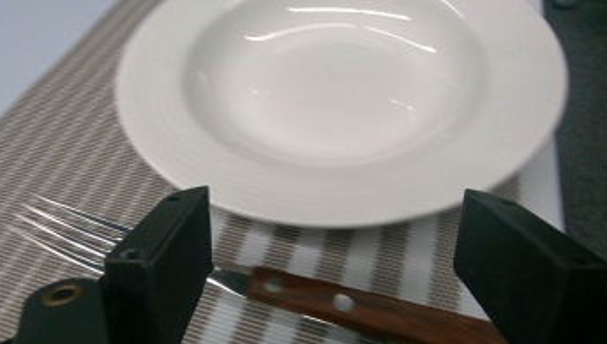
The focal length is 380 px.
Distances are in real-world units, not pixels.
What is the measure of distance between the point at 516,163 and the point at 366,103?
8.6 centimetres

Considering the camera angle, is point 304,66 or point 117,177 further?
point 304,66

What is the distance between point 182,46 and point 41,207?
108 millimetres

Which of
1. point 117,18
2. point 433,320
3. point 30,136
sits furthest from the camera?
point 117,18

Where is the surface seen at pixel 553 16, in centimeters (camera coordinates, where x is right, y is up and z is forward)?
(81.8, 50.9, 128.0)

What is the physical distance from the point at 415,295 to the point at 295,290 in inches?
1.86

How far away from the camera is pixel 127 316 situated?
0.214 feet

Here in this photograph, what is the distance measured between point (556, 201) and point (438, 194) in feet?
0.239

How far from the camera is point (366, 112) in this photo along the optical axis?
203mm

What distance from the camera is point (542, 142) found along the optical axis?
0.147 m

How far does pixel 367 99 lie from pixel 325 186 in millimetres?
81

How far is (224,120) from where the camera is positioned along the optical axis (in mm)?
198

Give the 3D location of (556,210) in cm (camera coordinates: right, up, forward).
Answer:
(11.0, -1.7, 16.8)

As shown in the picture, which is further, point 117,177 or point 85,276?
point 117,177

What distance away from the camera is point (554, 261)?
6.7 cm

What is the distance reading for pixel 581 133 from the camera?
978mm

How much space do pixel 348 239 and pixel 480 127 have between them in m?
0.072

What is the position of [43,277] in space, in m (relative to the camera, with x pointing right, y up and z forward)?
(-0.113, -0.046, 0.161)

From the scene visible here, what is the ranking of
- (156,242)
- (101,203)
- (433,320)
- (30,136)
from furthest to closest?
(30,136) → (101,203) → (433,320) → (156,242)

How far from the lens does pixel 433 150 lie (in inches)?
6.23

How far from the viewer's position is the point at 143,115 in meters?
0.171

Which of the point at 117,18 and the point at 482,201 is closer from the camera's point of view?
the point at 482,201

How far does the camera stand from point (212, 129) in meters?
0.182
